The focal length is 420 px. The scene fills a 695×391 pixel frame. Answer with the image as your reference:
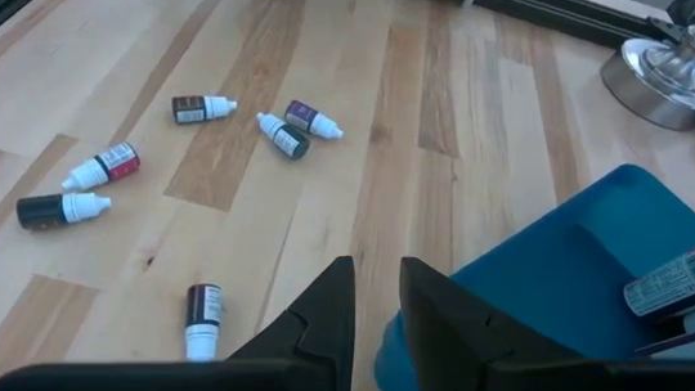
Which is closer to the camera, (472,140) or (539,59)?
(472,140)

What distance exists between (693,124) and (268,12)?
0.49m

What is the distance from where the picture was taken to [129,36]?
0.36 m

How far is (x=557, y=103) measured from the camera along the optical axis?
0.46 metres

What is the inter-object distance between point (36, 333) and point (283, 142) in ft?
0.63

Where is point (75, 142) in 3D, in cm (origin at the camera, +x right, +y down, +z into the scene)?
(-19.3, -3.8, 29.0)

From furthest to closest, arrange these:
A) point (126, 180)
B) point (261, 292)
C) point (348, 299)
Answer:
point (126, 180) → point (261, 292) → point (348, 299)

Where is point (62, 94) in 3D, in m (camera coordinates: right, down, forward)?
(-0.217, -0.077, 0.311)

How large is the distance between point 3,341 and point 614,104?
1.940ft

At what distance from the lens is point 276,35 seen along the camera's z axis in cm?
41.4

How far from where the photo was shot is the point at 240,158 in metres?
0.32

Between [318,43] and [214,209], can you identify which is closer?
[214,209]

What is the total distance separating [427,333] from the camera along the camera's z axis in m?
0.08

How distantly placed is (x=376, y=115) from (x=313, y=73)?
0.238ft

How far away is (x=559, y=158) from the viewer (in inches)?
16.05

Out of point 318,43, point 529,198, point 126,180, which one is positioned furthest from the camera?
point 318,43

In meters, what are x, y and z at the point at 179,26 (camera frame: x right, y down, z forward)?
(-0.158, -0.159, 0.389)

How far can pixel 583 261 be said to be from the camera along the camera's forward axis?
0.34m

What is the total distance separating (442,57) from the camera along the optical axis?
46.2 centimetres

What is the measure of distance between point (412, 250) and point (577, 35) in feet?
1.46

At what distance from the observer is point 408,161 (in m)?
0.36

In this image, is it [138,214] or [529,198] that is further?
[529,198]
